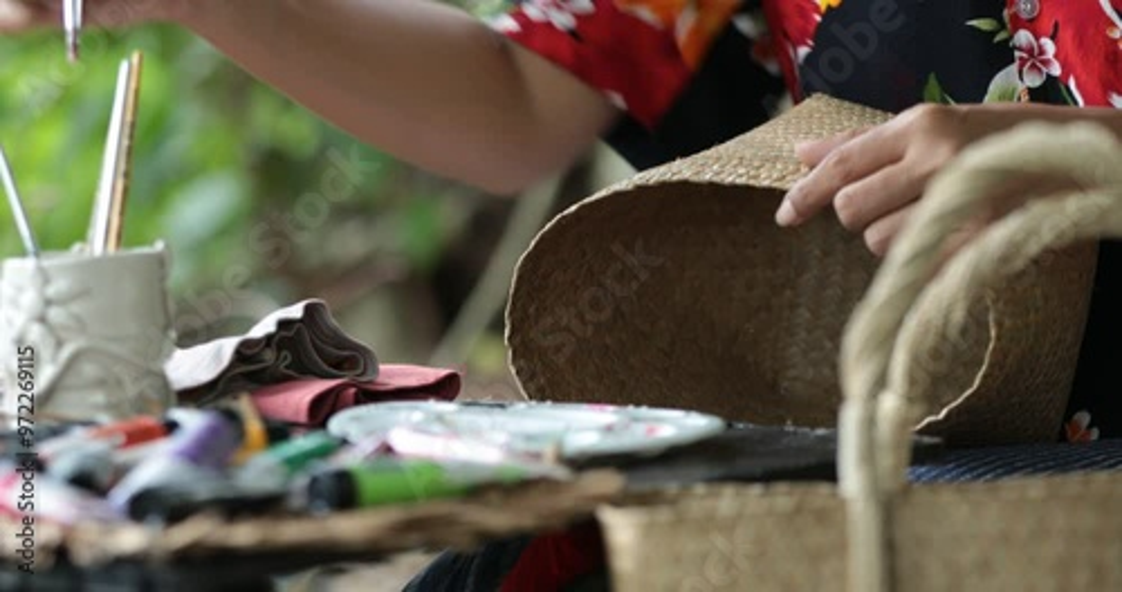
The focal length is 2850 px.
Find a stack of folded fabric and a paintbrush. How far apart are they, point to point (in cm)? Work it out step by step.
Stack of folded fabric: pixel (299, 368), depth ≈ 162.3 cm
Paintbrush: pixel (117, 162), depth ≈ 150.8 cm
Offset across the image ≈ 14.1 cm
Depth offset = 162.3 − 150.8 = 11.5 cm
Distance = √(offset across the image² + depth offset²) = √(14.1² + 11.5²) = 18.2 cm
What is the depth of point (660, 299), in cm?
198.2
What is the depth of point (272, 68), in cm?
202.5
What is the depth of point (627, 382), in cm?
193.8
